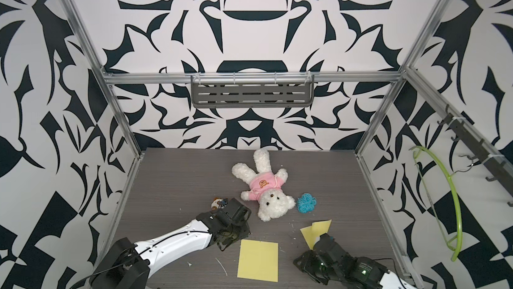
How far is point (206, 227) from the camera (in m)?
0.584
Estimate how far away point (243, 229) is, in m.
0.754
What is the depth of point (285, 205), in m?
0.942
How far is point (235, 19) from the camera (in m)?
0.796
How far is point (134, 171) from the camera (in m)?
1.202
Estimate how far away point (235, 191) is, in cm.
106.4
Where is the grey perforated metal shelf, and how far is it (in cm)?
(232, 90), 96.8 cm
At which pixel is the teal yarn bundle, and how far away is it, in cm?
(306, 204), 100.0 cm
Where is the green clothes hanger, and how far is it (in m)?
(448, 244), 0.689 m
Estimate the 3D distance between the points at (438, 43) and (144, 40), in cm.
101.8
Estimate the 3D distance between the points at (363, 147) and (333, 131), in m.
0.194
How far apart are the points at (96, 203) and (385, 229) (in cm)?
117.7
